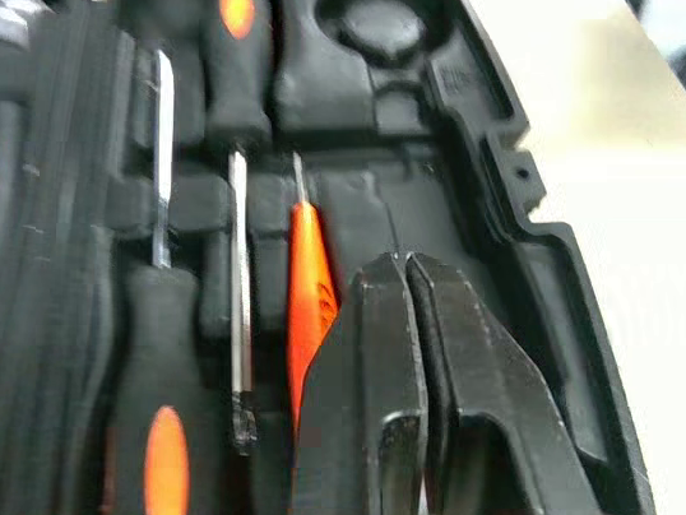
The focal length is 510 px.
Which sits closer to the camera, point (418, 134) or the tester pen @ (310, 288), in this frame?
tester pen @ (310, 288)
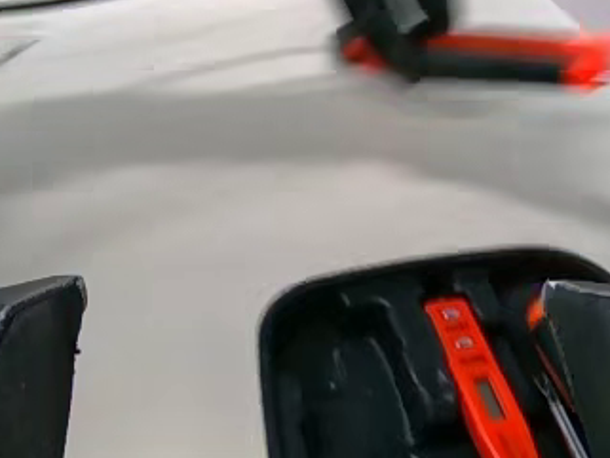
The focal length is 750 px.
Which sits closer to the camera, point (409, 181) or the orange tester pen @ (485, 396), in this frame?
orange tester pen @ (485, 396)
